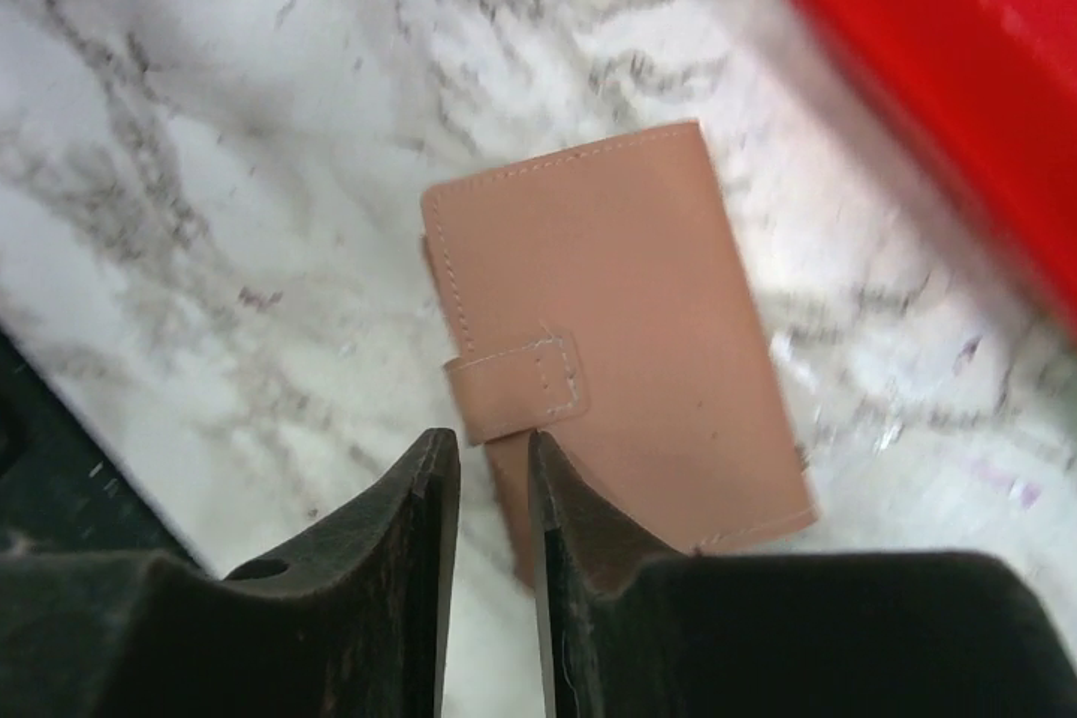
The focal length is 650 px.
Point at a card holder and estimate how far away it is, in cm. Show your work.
Location: (582, 255)
Endpoints: (458, 404), (757, 317)
Size in pixels = √((757 − 458)² + (404 − 317)²) = 311 px
Actual size ≈ 7.7 cm
Distance = focal length × actual size / size in pixels = 650 × 7.7 / 311 = 16.1 cm
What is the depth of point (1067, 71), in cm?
11.8
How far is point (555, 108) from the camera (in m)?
0.18
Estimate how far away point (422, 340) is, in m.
0.19
